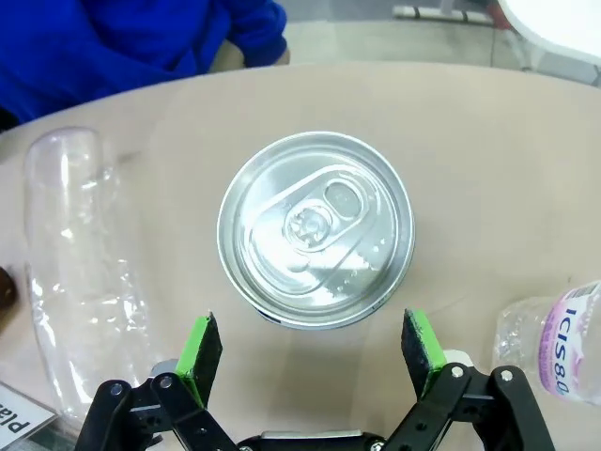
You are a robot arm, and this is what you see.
Query: Depth reading at the upright drink can near x=316, y=228? Answer in centimetres. A rough figure will do.
Result: 9
Query: Depth reading at the labelled bottle near x=554, y=349? Answer in centimetres. A rough figure will do.
Result: 11
Query: Depth reading at the point at x=184, y=151? Answer in centimetres. A rough figure will do.
Result: 26
Query: Depth reading at the point at x=559, y=342? Answer in centimetres. A rough figure will do.
Result: 10
Query: Depth reading at the point at x=453, y=124? Answer in centimetres. A rough figure will do.
Result: 23
Query: Depth reading at the point at x=489, y=168? Answer in centimetres. A rough figure will do.
Result: 22
